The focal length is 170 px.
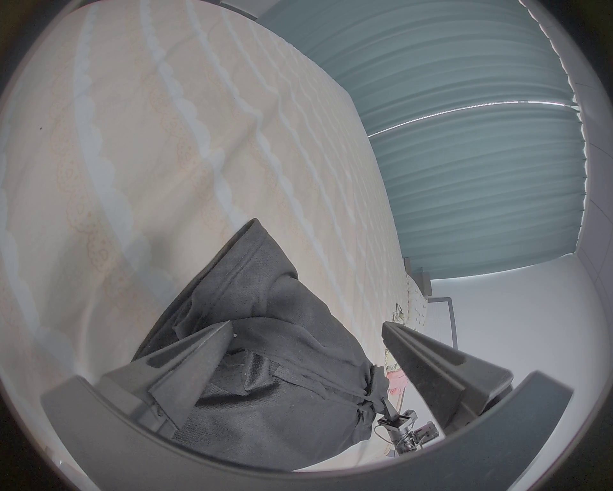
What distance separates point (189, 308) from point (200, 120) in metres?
0.149

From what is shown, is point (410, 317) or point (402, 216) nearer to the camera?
point (410, 317)

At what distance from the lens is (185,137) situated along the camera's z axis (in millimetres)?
94

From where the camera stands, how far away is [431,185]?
1.232 metres

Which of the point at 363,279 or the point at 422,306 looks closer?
the point at 363,279

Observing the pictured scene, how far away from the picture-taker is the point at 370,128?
1206 mm

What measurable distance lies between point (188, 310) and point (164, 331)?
20mm

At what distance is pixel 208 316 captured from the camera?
0.308 ft

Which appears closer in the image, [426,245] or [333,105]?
[333,105]

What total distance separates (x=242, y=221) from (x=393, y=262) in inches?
34.26

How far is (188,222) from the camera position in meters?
0.098

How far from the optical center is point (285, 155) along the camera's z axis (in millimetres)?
194

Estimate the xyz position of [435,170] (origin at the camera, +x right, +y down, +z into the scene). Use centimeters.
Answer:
(113.7, -66.1, 114.0)

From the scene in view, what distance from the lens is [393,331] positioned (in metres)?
0.078

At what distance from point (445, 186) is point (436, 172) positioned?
0.149 meters

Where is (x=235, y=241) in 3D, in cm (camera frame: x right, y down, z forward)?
(-5.7, -0.4, 12.8)

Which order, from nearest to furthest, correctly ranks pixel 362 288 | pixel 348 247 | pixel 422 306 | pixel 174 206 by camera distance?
pixel 174 206
pixel 348 247
pixel 362 288
pixel 422 306

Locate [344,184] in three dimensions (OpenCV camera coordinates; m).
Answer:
(0.085, -0.137, 0.349)

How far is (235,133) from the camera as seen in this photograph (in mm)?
133

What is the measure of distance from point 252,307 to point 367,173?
67.4 cm

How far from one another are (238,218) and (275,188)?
0.204 ft

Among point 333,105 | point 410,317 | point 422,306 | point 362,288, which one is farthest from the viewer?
point 422,306

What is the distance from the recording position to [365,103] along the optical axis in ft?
3.619
